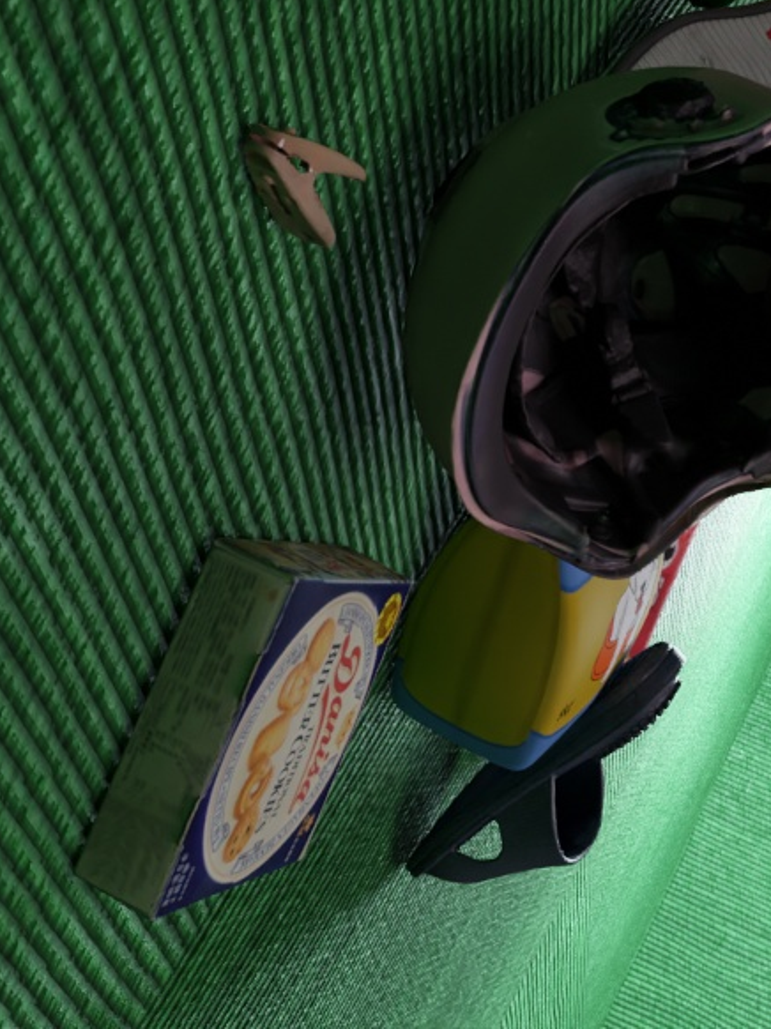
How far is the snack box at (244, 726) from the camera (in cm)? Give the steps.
Edge pixels: (324, 544), (164, 915)
Physical size across the view ~ 17.2 cm
Size in pixels = sqrt((324 - 164)**2 + (915 - 544)**2) = 404 px
Focal length ~ 1620 px
Depth = focal length * physical size / size in pixels = 1620 * 17.2 / 404 = 69.0 cm
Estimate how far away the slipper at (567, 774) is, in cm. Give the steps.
Edge pixels: (406, 869), (682, 668)
Physical size across the view ~ 21.8 cm
Size in pixels = sqrt((682 - 406)**2 + (869 - 668)**2) = 341 px
Depth = focal length * physical size / size in pixels = 1620 * 21.8 / 341 = 103.6 cm
